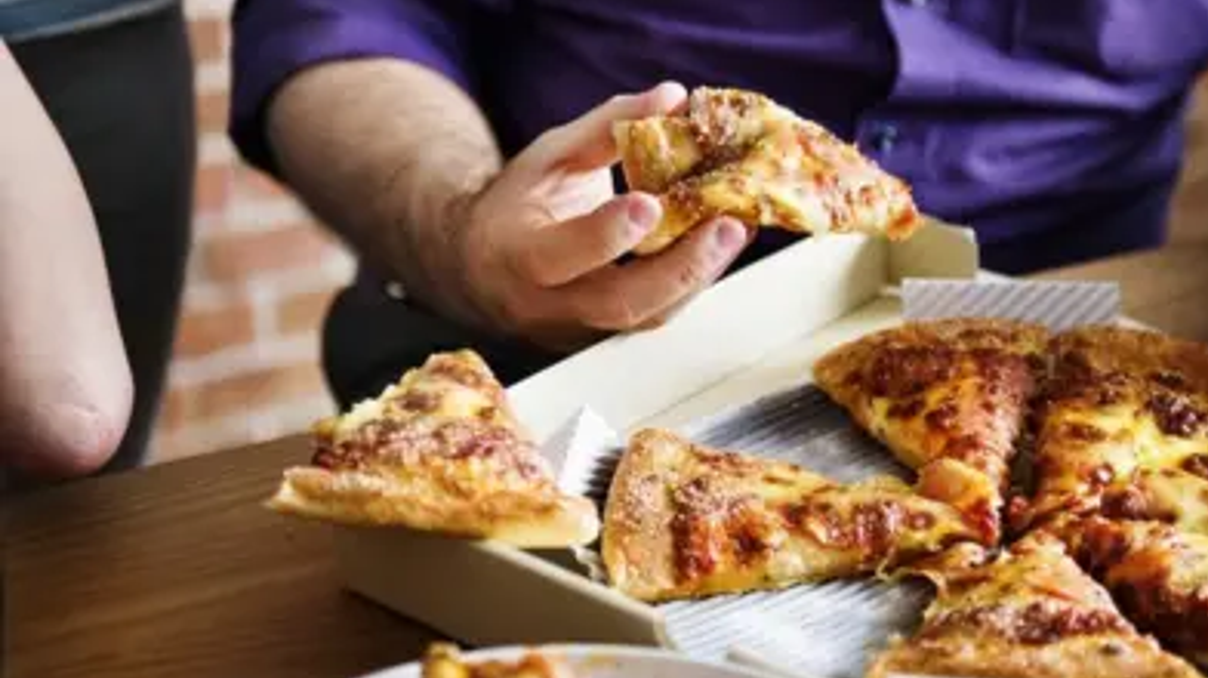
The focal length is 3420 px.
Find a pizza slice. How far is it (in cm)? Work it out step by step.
Pixel: (753, 522)
Edges: (605, 519), (969, 528)
Span in the image = sqrt((969 - 605)**2 + (528 - 519)**2) = 364 px
Real span ~ 12.5 cm
Distance from the camera = focal length * real span / span in the image = 3420 * 12.5 / 364 = 117.4 cm
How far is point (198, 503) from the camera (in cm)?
123.5
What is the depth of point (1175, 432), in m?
1.243
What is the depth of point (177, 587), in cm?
119.0
